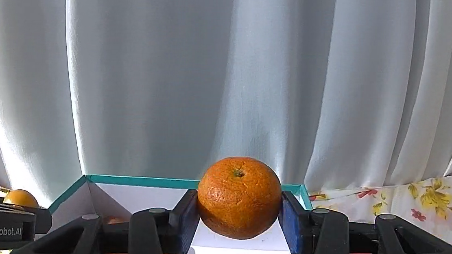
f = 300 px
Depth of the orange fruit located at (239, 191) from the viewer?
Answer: approx. 11.5 centimeters
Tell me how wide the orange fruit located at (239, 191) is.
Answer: approx. 3.4 centimeters
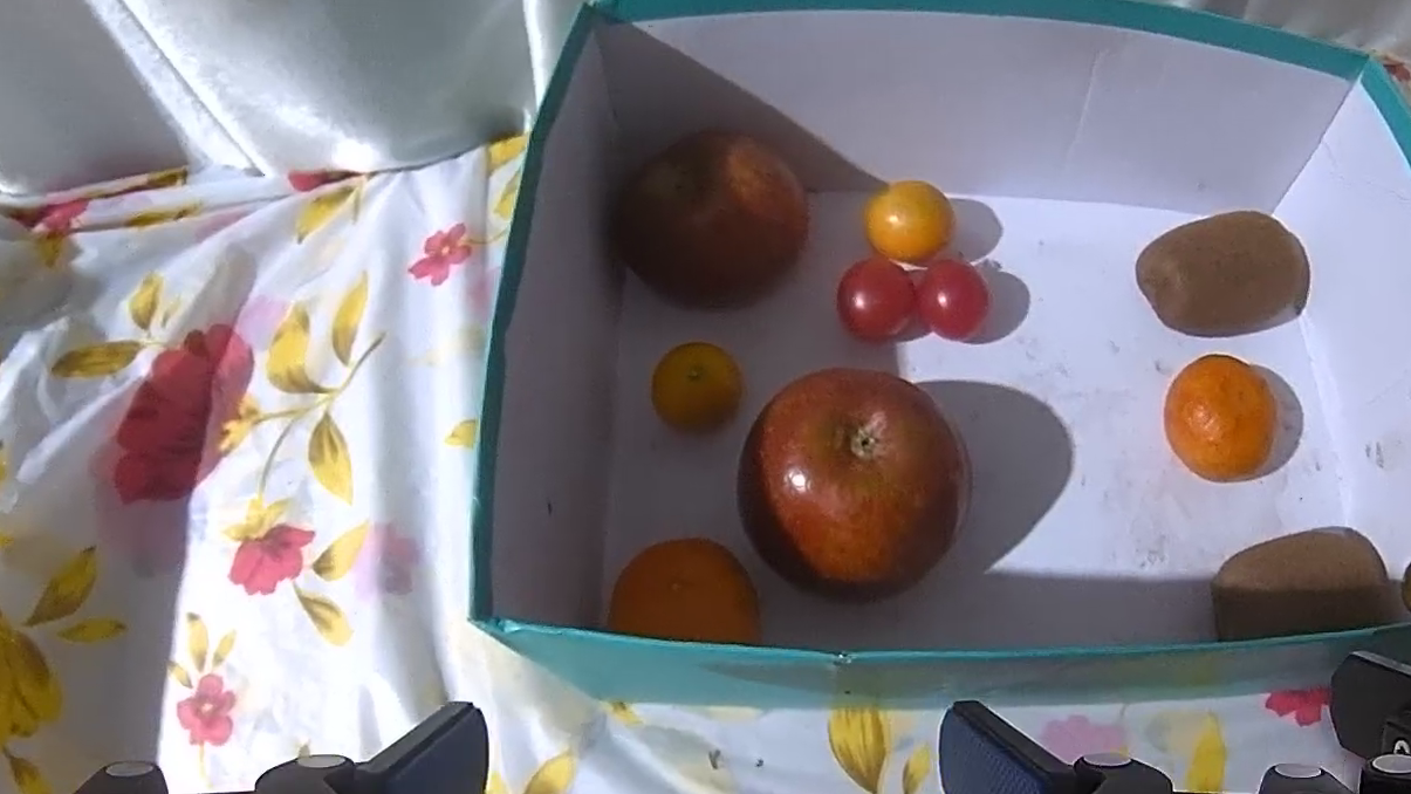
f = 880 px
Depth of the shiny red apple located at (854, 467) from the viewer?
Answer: approx. 24.2 centimeters
